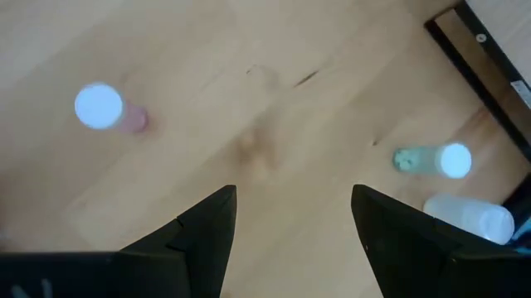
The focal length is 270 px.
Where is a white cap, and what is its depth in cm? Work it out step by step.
Pixel: (100, 104)
Edges: (81, 89), (116, 124)
Size in the image = √((116 − 81)² + (124 − 89)²) = 49 px
Actual size ≈ 2.8 cm
Depth = focal length × actual size ÷ size in the image = 270 × 2.8 ÷ 49 = 15.4 cm
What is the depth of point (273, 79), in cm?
24.0
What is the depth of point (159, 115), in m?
0.225
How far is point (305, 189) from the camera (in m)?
0.246
